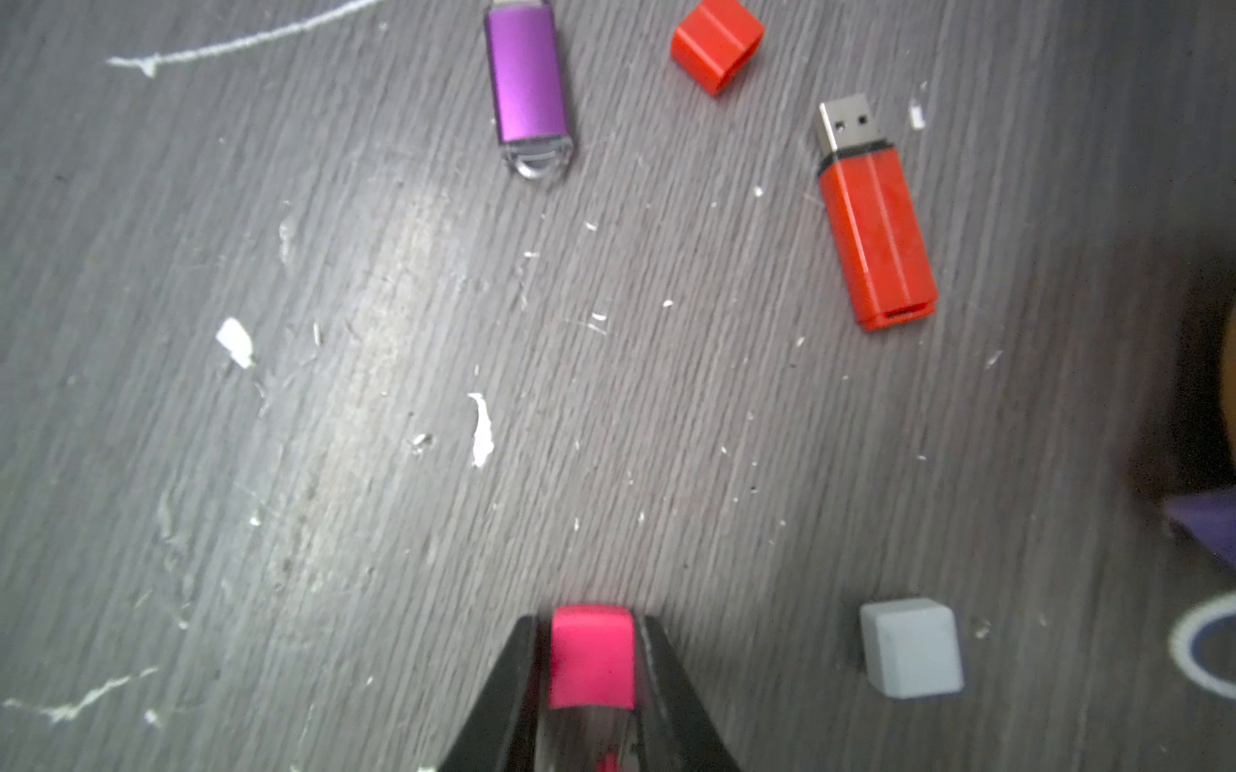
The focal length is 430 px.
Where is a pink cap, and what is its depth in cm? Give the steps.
Pixel: (592, 669)
Opposite edges: (550, 656), (634, 658)
Span in the image = sqrt((634 - 550)^2 + (658 - 656)^2) = 84 px
Physical span: about 1.7 cm
Depth = focal length * physical span / span in the image = 430 * 1.7 / 84 = 8.7 cm
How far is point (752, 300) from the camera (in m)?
0.107
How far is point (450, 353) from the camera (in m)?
0.103
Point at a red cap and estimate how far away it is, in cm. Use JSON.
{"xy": [718, 43], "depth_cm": 10.4}
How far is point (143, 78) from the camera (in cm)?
10.6
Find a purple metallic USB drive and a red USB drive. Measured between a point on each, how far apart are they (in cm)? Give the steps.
Purple metallic USB drive: at (527, 88), depth: about 10.2 cm
Red USB drive: at (876, 233), depth: about 10.1 cm
Difference in the image plane: about 8.8 cm
Depth difference = 10.2 - 10.1 = 0.1 cm
Distance = sqrt(difference in the image plane^2 + depth difference^2) = sqrt(8.8^2 + 0.1^2) = 8.8 cm
